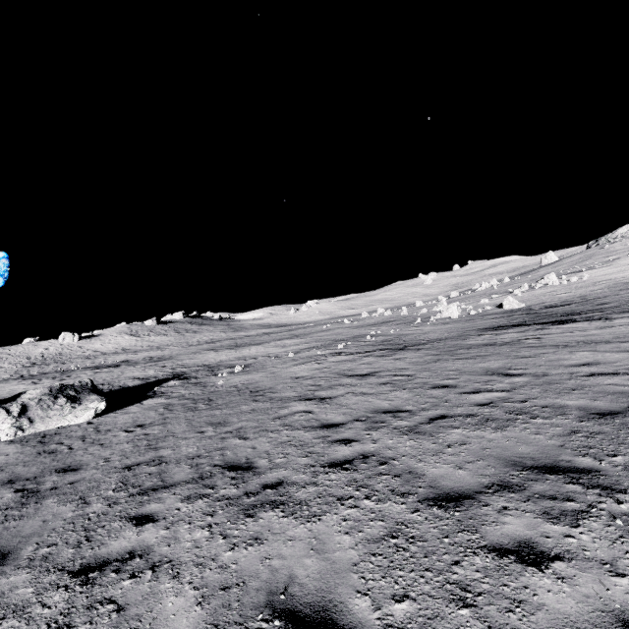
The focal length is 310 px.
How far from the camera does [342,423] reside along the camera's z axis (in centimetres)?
837

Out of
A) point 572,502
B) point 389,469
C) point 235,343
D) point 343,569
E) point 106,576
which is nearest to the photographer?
point 343,569

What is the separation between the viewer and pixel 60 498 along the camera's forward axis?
7137 mm

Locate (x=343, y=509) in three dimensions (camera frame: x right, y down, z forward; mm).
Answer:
(438, 2944, 4746)

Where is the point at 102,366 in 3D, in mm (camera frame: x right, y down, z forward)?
(-28726, 6998, 42656)

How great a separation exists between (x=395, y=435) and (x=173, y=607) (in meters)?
4.84

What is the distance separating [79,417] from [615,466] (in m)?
19.2

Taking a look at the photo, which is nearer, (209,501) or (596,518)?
(596,518)

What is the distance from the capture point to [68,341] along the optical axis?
6938 cm

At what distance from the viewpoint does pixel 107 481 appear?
7.62m

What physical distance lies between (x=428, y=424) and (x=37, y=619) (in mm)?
7007

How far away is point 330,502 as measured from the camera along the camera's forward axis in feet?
16.3

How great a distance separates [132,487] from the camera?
694 cm

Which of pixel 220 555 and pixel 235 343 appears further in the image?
pixel 235 343

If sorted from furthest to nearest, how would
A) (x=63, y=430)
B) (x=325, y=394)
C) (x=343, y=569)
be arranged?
(x=63, y=430) → (x=325, y=394) → (x=343, y=569)

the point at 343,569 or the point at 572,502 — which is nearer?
the point at 343,569

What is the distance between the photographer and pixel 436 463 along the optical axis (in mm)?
5523

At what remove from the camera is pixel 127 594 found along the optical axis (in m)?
3.93

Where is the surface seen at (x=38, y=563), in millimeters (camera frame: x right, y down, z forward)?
(-4297, 3884, 4902)

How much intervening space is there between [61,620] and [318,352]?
19930mm

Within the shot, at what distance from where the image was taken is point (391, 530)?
13.6 feet

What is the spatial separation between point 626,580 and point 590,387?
604 cm

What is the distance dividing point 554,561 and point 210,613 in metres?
3.70
